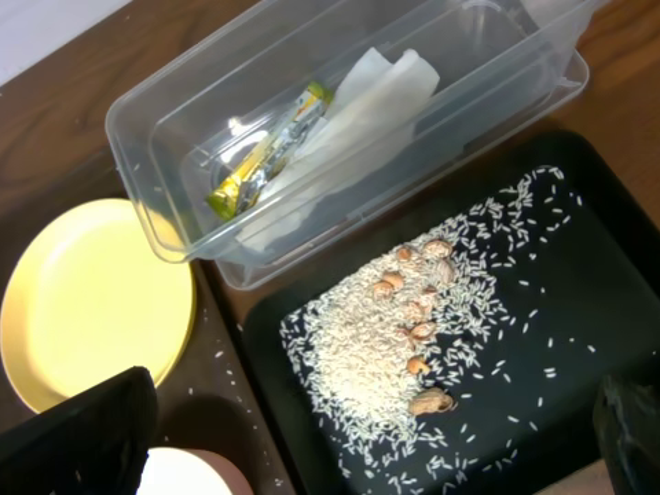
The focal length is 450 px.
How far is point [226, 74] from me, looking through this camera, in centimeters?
33.1 centimeters
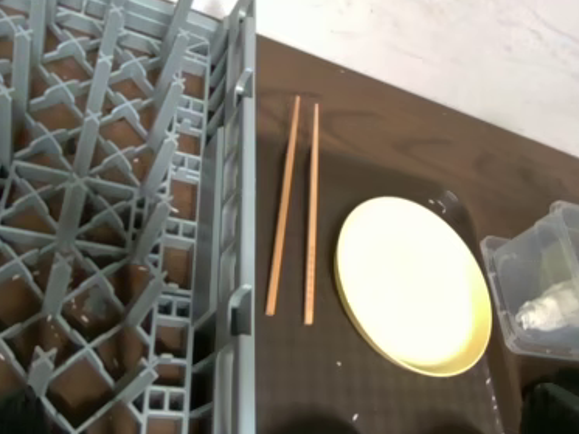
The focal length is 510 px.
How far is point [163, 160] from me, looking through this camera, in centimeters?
36.0 centimeters
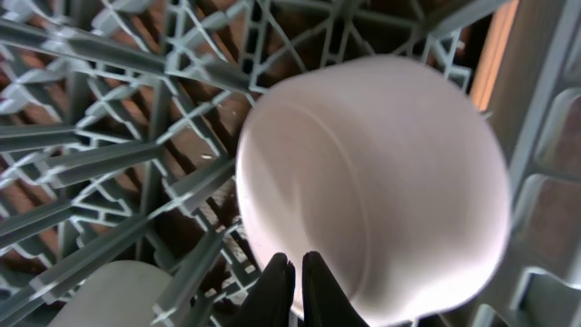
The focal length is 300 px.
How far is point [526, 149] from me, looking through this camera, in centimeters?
14.4 centimeters
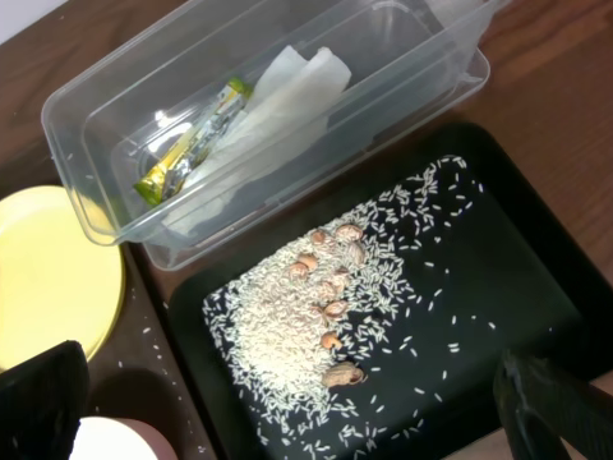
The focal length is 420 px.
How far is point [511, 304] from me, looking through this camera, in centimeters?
30.5 centimeters
